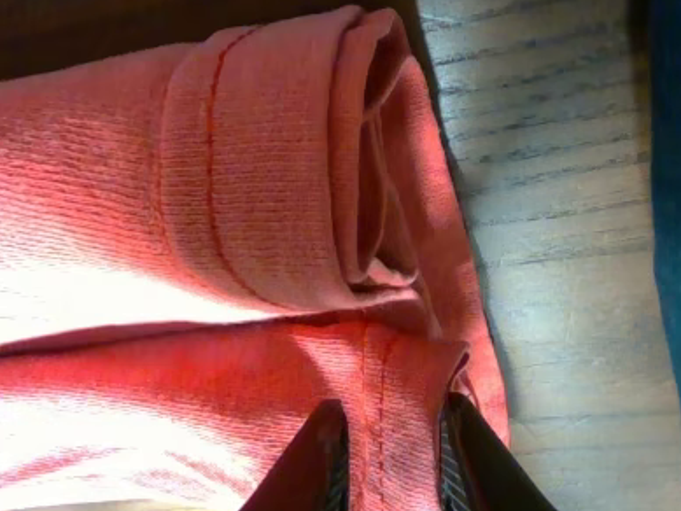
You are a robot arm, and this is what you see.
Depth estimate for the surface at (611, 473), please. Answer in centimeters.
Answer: Estimated at 18.3 cm.
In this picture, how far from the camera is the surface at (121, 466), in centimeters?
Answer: About 13.2 cm.
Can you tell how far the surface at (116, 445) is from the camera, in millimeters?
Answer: Depth: 125 mm.
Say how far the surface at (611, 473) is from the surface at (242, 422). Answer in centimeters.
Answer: Around 13.8 cm.
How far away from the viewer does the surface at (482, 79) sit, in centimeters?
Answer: The surface at (482, 79) sits about 8.3 cm away.
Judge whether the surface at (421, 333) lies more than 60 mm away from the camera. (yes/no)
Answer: Yes.
